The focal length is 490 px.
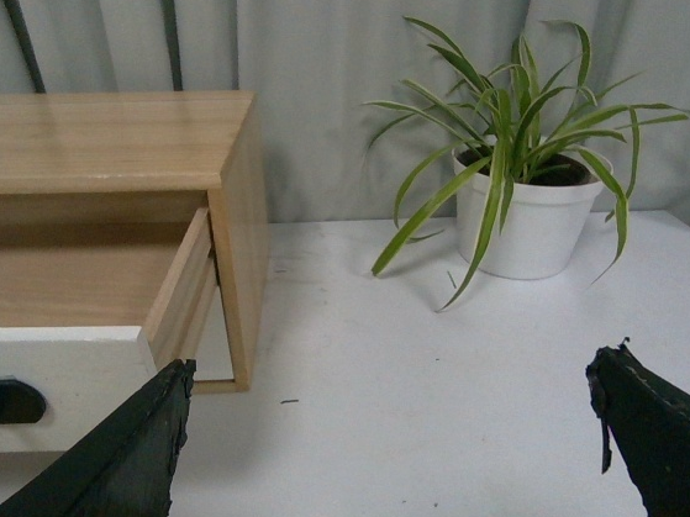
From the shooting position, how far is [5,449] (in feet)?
0.794

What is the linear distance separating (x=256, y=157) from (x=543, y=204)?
1.019 ft

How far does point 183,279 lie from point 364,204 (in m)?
0.451

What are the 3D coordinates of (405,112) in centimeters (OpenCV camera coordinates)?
(7.7, -18.6, 62.8)

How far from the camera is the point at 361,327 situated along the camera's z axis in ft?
1.710

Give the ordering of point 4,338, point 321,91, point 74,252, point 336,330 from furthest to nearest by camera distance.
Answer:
point 321,91 → point 336,330 → point 74,252 → point 4,338

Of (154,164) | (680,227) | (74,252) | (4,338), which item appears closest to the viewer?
(4,338)

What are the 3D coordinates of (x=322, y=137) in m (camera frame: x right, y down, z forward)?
(-0.030, -0.159, 0.645)

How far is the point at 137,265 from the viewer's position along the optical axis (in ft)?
1.237

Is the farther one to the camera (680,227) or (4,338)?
(680,227)

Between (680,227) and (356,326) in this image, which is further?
(680,227)

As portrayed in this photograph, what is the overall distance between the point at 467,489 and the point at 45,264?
36.5cm

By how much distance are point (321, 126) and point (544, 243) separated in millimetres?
309

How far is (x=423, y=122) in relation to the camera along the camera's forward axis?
0.636 meters

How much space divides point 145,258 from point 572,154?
0.482 m

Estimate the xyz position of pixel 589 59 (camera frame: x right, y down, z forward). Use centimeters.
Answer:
(29.0, -23.6, 58.4)

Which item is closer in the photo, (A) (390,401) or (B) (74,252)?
(B) (74,252)

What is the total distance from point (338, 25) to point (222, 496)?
1.643 ft

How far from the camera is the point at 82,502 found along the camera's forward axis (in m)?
0.064

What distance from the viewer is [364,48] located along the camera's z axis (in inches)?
22.99

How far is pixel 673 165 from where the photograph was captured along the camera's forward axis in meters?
0.695

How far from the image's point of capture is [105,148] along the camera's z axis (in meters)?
0.371

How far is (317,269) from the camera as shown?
2.027 ft
